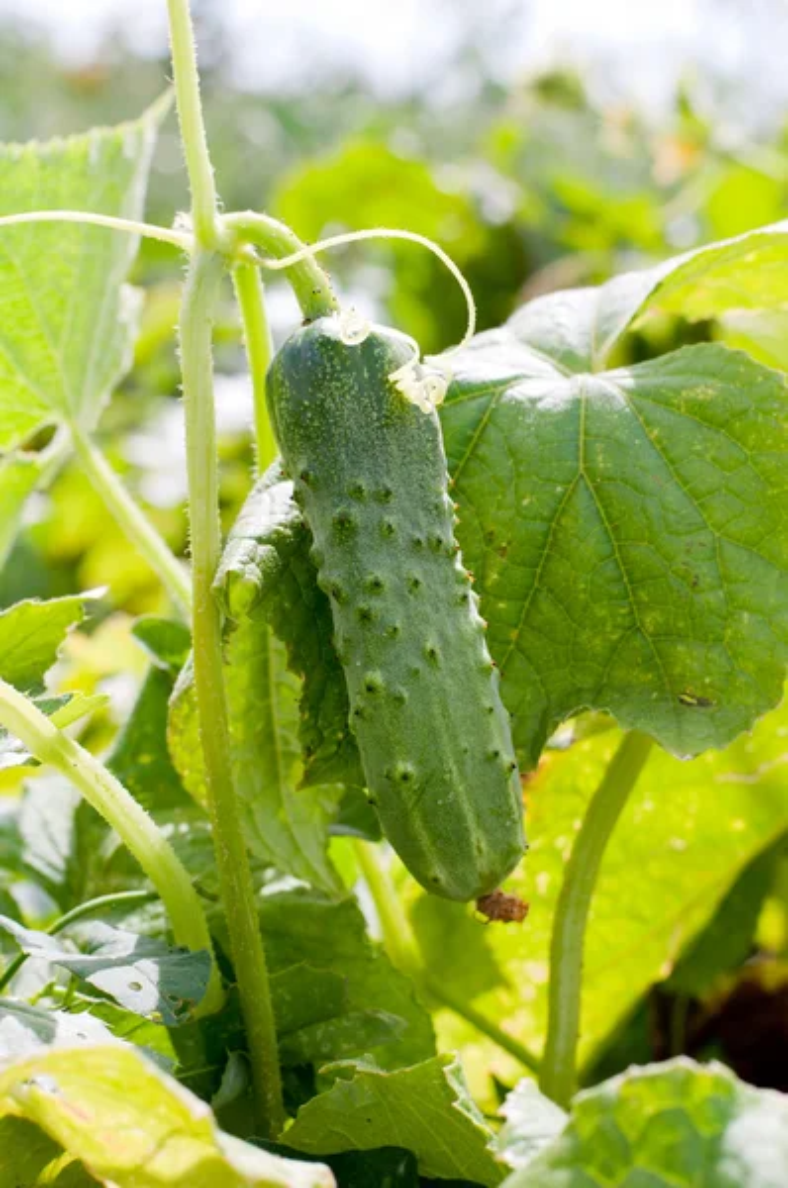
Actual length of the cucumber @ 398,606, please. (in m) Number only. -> 0.112
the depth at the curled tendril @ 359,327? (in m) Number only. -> 0.453
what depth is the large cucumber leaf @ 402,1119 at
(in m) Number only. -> 0.448
